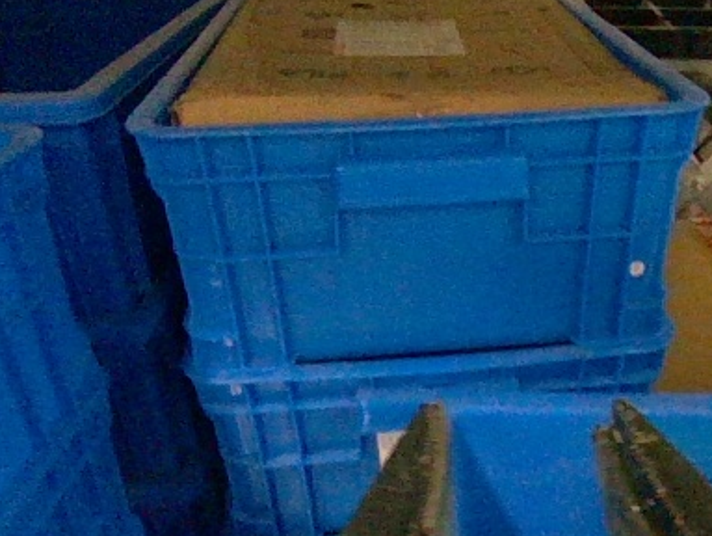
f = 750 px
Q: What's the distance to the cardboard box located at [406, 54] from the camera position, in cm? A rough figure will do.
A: Roughly 56 cm from the viewpoint.
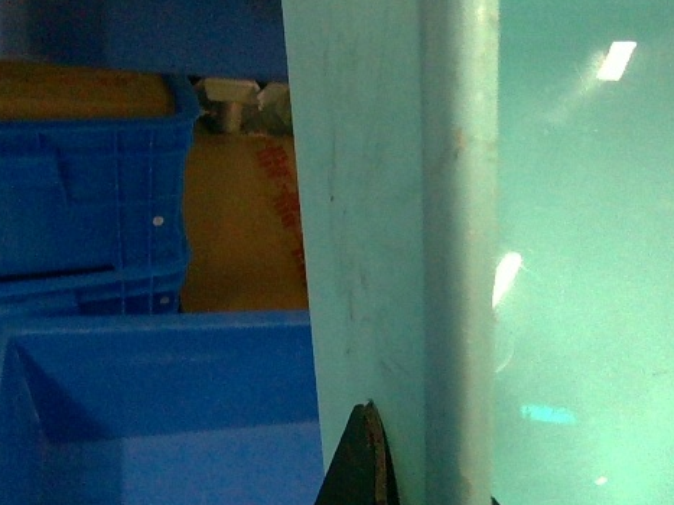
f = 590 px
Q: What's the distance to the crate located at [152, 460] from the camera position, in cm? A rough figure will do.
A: Roughly 55 cm from the viewpoint.
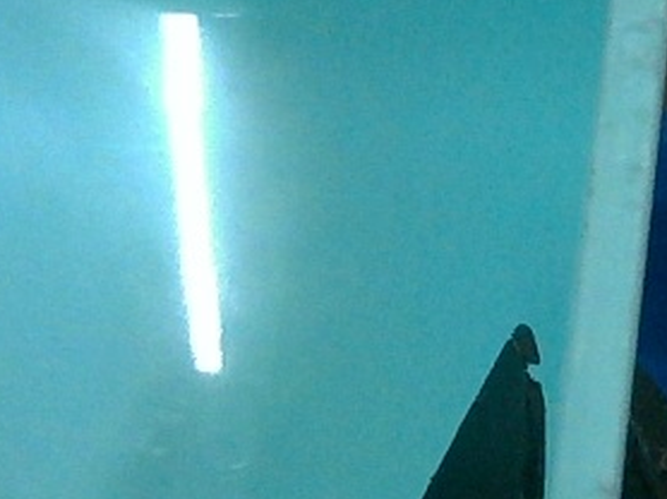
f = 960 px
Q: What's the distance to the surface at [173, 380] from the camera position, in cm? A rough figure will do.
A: Roughly 16 cm from the viewpoint.
